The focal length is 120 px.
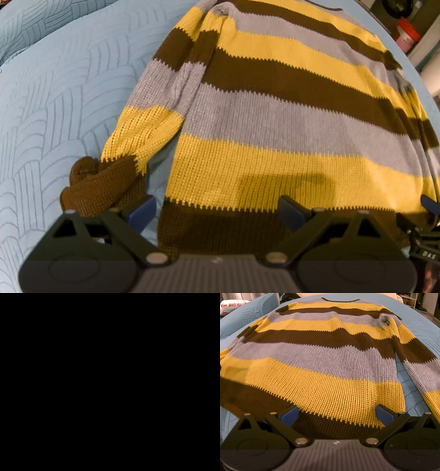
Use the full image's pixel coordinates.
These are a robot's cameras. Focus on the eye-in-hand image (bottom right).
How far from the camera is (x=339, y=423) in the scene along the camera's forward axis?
0.482ft

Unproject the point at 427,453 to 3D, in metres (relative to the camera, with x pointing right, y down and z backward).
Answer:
(0.047, 0.035, -0.037)

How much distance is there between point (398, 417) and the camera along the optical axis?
0.264ft

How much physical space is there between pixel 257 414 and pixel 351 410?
132 mm

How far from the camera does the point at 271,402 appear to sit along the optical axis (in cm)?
16.8

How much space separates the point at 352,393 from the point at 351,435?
6.1 cm

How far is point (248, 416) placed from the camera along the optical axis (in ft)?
0.251

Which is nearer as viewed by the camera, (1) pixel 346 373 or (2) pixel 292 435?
(2) pixel 292 435

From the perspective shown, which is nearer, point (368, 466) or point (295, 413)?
point (368, 466)

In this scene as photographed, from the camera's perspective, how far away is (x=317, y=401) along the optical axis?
0.168 m

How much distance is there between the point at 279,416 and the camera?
0.095 meters

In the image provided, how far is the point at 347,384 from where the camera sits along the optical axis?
0.181 m

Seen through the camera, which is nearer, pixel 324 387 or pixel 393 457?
pixel 393 457

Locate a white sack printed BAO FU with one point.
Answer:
(232,306)

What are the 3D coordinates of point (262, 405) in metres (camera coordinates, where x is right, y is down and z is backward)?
(-0.104, 0.036, -0.162)

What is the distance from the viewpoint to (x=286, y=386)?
0.184m

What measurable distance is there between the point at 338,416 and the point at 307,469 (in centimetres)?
11.5

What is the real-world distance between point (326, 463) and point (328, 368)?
0.555ft
